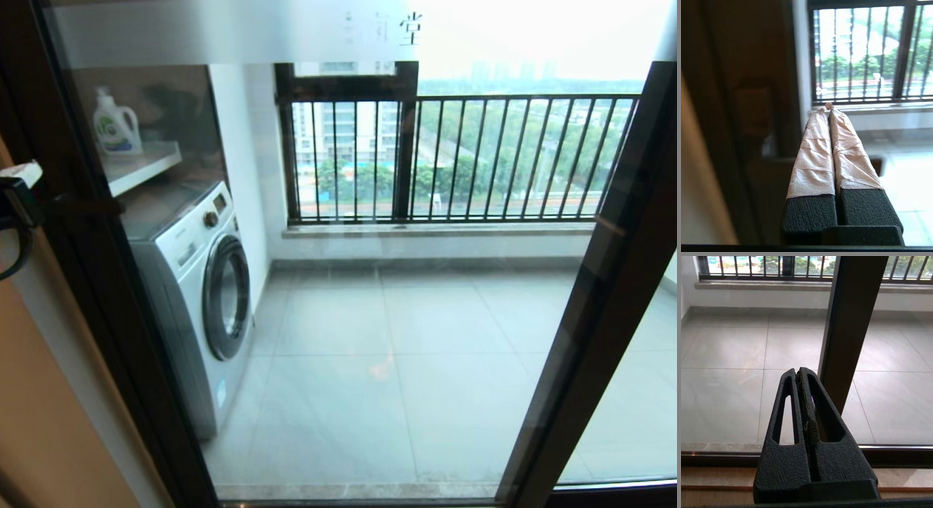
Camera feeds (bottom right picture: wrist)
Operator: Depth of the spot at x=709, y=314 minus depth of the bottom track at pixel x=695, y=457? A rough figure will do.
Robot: ~1.0 m
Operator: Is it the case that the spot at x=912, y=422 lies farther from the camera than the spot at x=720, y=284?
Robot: No
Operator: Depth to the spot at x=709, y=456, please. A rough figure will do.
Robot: ~1.0 m
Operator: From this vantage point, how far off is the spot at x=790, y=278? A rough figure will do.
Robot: ~2.0 m
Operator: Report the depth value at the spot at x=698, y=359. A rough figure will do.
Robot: ~1.5 m
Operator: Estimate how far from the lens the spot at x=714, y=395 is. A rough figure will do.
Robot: ~1.3 m
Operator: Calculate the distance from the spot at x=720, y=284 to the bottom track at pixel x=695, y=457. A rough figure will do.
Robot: ~1.5 m
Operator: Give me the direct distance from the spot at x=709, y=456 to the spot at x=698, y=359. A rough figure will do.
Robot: ~0.8 m
